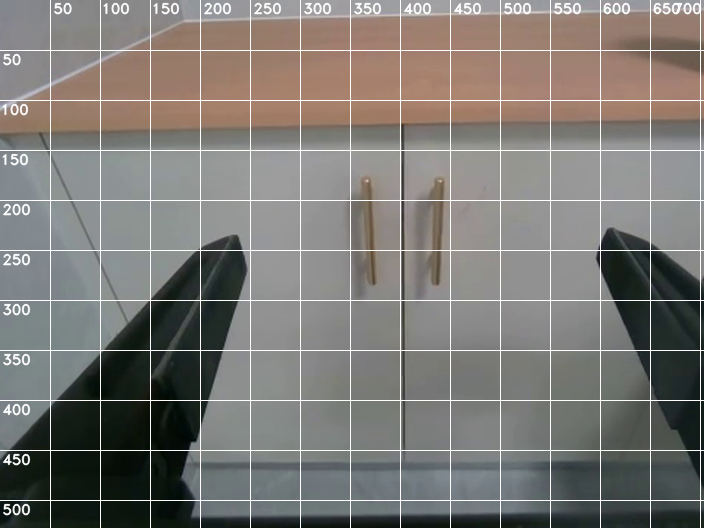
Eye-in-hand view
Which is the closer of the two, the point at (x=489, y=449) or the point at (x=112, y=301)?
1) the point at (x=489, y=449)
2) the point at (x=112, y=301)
2
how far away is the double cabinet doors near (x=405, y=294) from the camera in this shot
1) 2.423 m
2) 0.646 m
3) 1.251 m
2
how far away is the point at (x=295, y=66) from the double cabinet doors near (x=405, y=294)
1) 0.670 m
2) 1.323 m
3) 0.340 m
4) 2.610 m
3
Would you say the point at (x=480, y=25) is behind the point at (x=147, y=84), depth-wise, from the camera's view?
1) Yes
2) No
1
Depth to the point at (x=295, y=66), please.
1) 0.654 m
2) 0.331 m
1
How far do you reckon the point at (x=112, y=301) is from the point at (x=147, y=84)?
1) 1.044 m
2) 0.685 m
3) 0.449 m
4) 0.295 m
4
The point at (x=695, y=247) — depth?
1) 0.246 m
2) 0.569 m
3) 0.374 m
2
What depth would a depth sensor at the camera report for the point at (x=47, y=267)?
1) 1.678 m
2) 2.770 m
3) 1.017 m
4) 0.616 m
4
